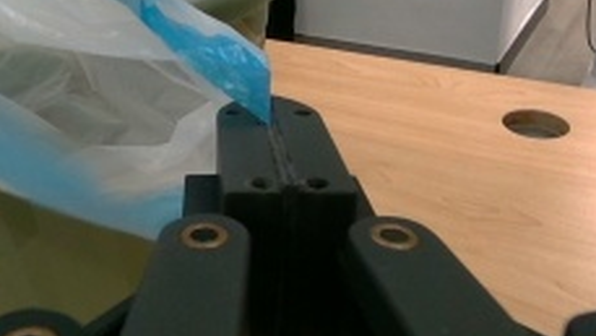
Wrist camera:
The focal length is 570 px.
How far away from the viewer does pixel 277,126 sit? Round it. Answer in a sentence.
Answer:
It's about 4 inches away.
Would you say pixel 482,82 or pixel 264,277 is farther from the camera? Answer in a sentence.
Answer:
I think pixel 482,82.
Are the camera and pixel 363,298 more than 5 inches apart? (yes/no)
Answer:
No
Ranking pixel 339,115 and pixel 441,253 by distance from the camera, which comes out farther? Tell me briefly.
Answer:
pixel 339,115
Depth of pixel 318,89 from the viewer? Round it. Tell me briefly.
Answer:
Approximately 22 inches.
